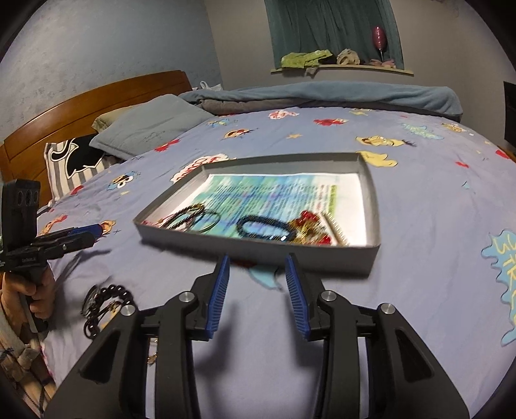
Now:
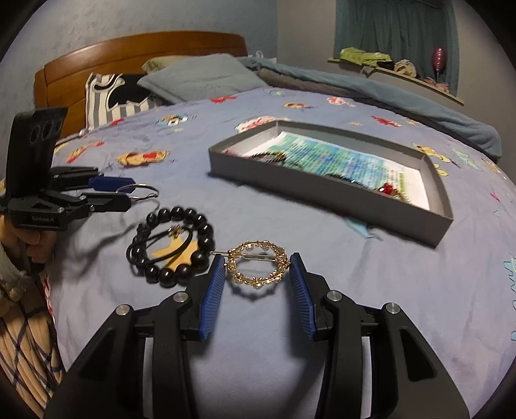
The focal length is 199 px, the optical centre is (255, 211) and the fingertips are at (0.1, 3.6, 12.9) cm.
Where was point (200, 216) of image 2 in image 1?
[125, 292]
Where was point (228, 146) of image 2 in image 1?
[153, 211]
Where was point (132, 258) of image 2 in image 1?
[89, 333]
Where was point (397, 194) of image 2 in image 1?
[320, 219]
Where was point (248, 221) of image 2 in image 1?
[162, 290]
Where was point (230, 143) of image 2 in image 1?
[154, 207]
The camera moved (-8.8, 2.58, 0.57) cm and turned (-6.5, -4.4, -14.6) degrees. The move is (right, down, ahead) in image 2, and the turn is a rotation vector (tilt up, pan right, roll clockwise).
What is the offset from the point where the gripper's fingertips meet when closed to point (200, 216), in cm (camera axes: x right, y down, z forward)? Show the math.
In image 1: (125, 292)
Lens distortion: too large to triangulate
Depth ≈ 17.2 cm
Right of the camera = (x - centre x) * depth / focal length = (200 - 255) * 17.2 / 199 = -4.8 cm
Down from the camera = (y - centre y) * depth / focal length = (216 - 211) * 17.2 / 199 = 0.4 cm
Offset = (right, down, depth) - fingertips = (-4.8, 0.4, 17.2) - (0.1, 3.6, 12.9) = (-4.9, -3.2, 4.3) cm
Between the fingers? no
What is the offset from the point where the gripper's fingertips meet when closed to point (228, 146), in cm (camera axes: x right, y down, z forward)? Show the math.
In image 1: (153, 211)
Lens distortion: too large to triangulate
Depth ≈ 28.3 cm
Right of the camera ≈ -3.9 cm
Down from the camera ≈ -9.6 cm
Offset = (right, down, depth) - fingertips = (-3.9, -9.6, 28.3) - (0.1, 3.6, 12.9) = (-4.0, -13.2, 15.4) cm
Between the fingers? no
